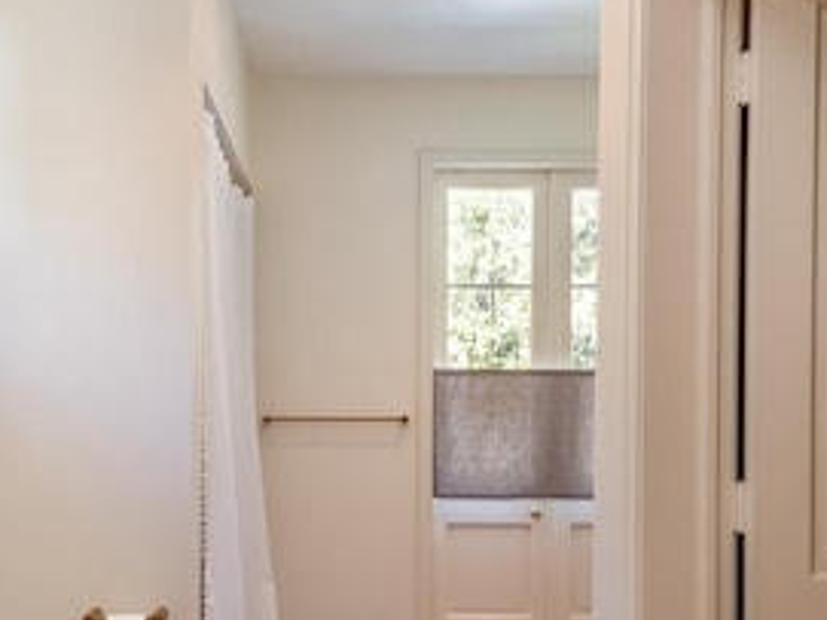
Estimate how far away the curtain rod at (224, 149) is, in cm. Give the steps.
Opposite edges: (202, 88), (249, 198)
Real size ≈ 39.1 cm
Size in the image = sqrt((249 - 202)^2 + (198 - 88)^2) = 120 px
Focal length ≈ 930 px
Distance = focal length * real size / size in the image = 930 * 39.1 / 120 = 303.0 cm
